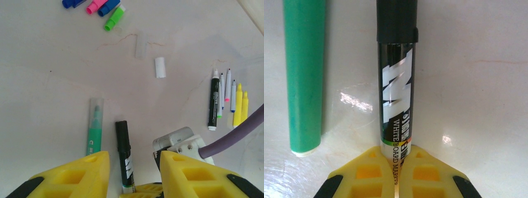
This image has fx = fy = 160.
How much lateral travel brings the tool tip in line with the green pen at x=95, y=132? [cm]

4.4 to the left

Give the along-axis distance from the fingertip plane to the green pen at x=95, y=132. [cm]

8.1

